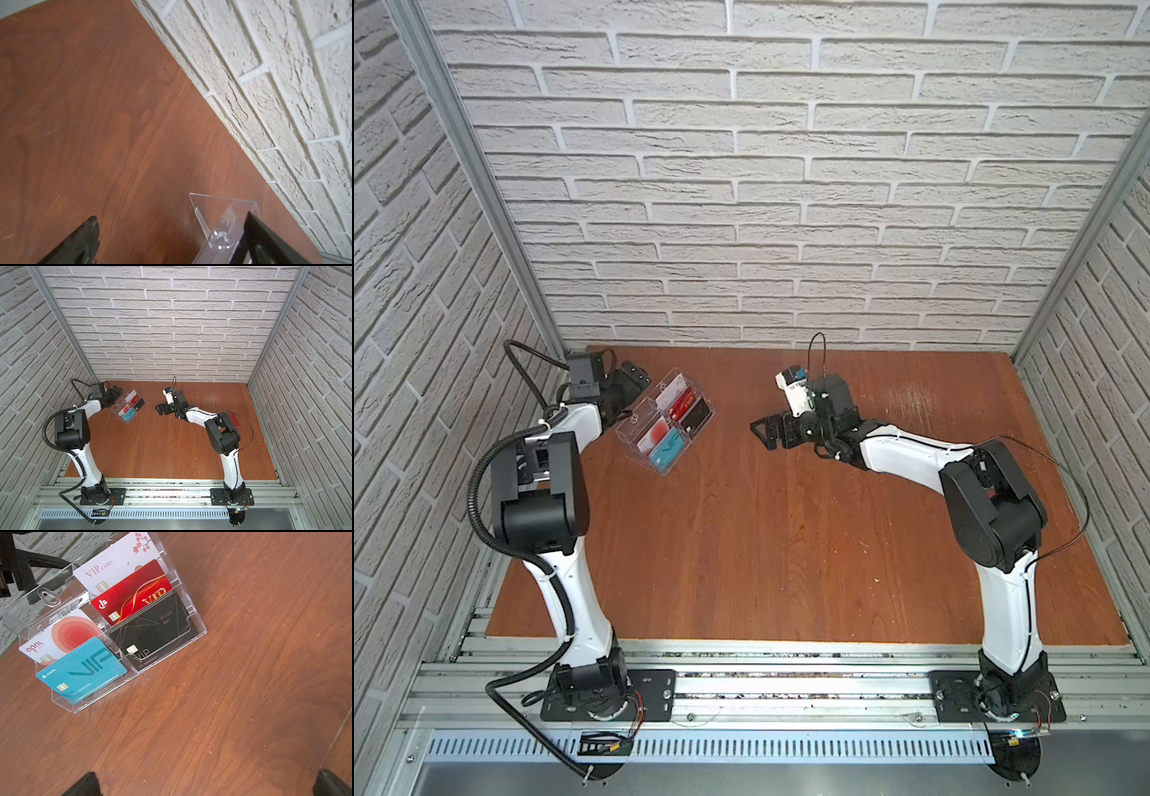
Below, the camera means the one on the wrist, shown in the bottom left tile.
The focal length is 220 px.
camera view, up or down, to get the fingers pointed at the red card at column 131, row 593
up
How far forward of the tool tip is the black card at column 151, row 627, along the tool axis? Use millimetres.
176
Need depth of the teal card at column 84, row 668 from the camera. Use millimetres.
251
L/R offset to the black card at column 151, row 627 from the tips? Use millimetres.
left 60
